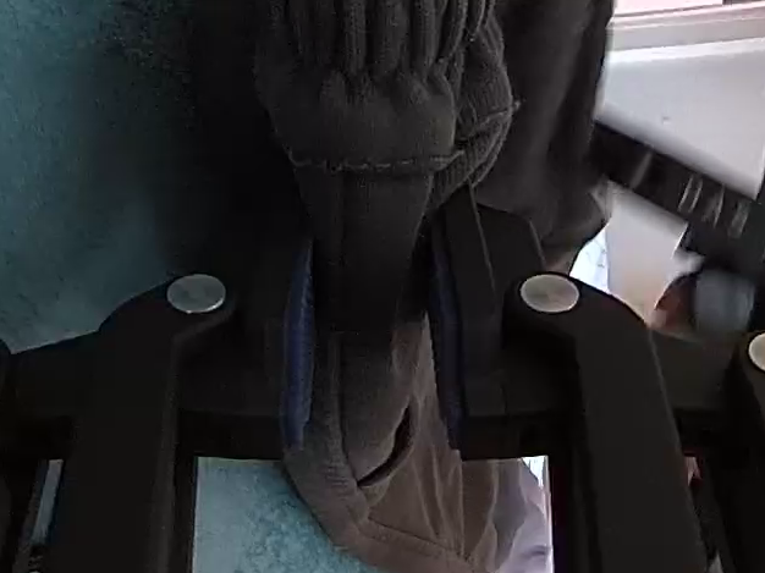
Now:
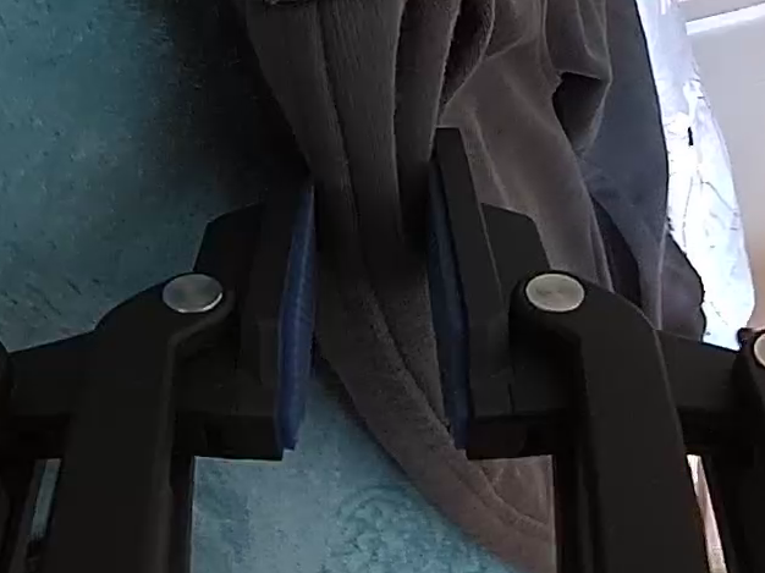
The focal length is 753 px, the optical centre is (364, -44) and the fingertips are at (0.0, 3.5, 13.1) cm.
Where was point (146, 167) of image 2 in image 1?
[127, 176]
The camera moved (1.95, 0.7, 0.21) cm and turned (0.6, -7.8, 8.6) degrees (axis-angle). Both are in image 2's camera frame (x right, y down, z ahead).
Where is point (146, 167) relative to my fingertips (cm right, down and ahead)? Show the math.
In image 1: (127, 176)
Lens distortion: large, but it has little effect on this depth
Corrected for the turn = (127, 176) rotated by (-0.6, 7.8, -8.6) degrees = (269, 203)
Disparity in x = 269 − 146 = 123 px
Pixels from centre = 269 − 364 = -95 px
Depth = (focal length × move right − pixels from centre × move ahead) / disparity = (753 × 1.95 − (-95) × 0.21) / 123 = (1468.35 − (-19.95)) / 123 = 1488.3 / 123 = 12.1 cm
Right of the camera ≈ -3.7 cm
Down from the camera ≈ 3.6 cm
Offset = (right, down, depth) − fingertips = (-3.7, 3.6, 12.1) − (0.0, 3.5, 13.1) = (-3.7, 0.1, -1.0) cm
Between the fingers? maybe
